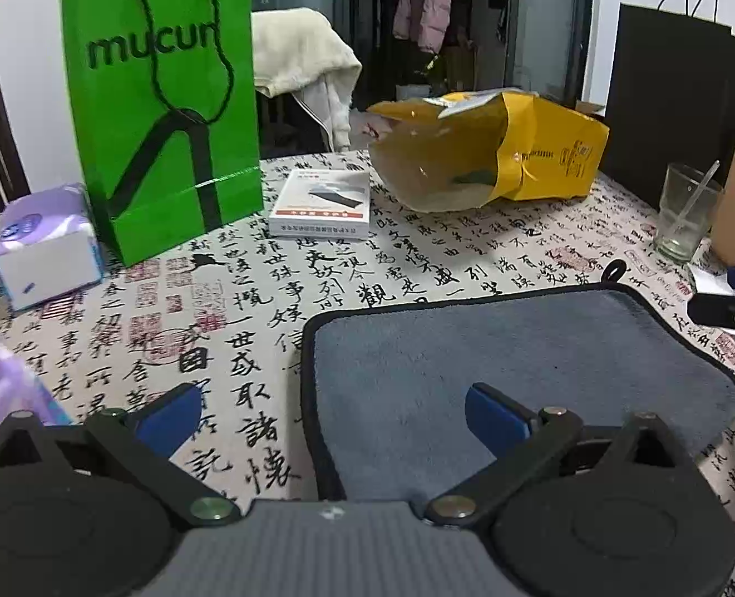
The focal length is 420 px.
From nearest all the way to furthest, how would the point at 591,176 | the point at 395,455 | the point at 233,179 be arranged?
1. the point at 395,455
2. the point at 233,179
3. the point at 591,176

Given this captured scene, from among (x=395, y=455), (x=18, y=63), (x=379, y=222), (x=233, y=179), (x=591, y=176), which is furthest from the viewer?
(x=18, y=63)

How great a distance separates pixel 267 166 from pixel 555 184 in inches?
15.03

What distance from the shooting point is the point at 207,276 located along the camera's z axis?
334 mm

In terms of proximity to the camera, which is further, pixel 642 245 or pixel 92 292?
pixel 642 245

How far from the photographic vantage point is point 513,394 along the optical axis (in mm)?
235

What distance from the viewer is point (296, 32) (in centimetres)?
104.7

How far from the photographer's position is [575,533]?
1.96 inches

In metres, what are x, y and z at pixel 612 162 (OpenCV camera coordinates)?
(0.439, -0.233, 0.617)

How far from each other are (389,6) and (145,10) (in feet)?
10.119

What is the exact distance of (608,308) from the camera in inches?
12.11

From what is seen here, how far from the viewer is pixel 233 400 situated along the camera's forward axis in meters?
0.235

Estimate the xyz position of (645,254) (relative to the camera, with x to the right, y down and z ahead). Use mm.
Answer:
(334, -49, 416)

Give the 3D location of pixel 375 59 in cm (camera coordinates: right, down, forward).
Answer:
(9.7, -189.1, 292.4)

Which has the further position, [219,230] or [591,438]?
[219,230]

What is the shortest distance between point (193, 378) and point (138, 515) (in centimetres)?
20.9

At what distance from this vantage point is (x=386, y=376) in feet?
0.796

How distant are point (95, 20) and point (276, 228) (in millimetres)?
256

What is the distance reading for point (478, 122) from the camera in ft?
1.060

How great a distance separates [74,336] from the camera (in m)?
0.261

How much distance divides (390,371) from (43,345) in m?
0.263

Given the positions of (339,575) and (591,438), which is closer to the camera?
(339,575)

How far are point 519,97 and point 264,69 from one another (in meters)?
1.020
